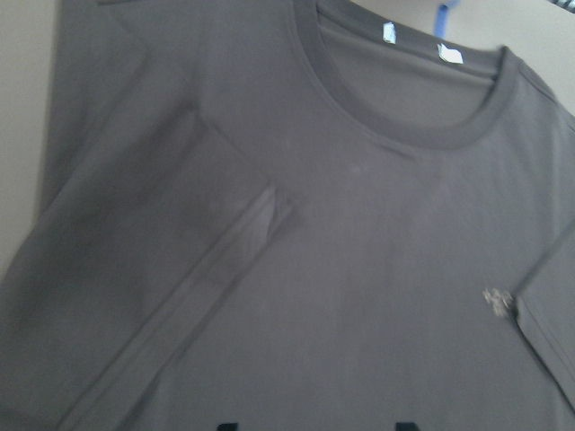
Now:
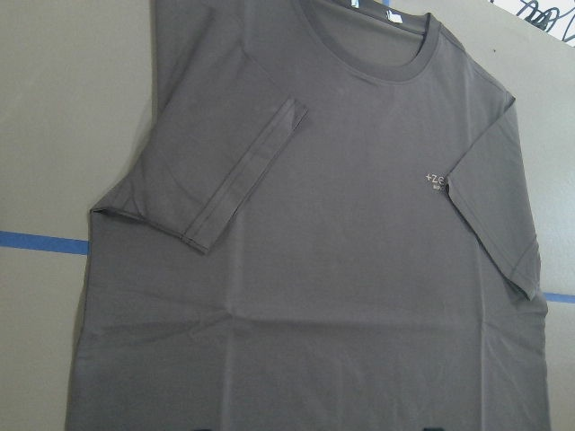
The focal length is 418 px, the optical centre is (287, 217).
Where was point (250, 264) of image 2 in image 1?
out of view
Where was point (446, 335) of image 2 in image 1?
out of view
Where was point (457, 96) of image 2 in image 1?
[541, 168]
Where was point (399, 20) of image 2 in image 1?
[457, 58]
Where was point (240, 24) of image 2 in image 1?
[199, 74]
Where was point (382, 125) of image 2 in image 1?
[417, 220]
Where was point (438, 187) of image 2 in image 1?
[503, 311]
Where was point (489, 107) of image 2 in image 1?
out of view
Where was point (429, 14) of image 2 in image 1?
[504, 49]
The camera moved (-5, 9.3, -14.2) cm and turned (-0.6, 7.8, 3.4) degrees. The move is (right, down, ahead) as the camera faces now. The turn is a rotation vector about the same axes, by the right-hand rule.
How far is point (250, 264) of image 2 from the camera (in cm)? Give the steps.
Same point in image 1: out of view, so can't triangulate
Depth ≈ 34.6 cm
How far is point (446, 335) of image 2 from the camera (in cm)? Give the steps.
Same point in image 1: out of view, so can't triangulate
Depth ≈ 43.0 cm
